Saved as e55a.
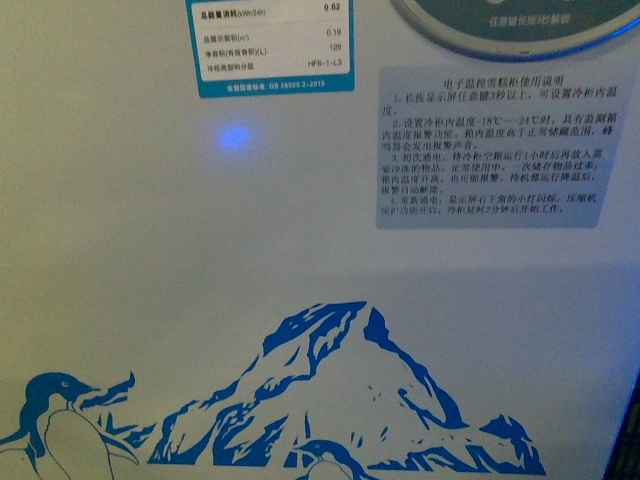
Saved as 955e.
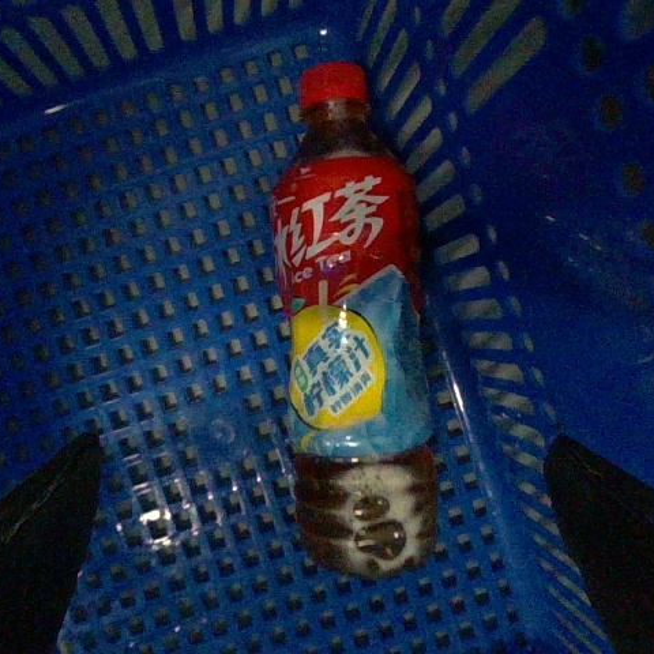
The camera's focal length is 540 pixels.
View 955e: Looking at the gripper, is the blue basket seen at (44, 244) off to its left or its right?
left
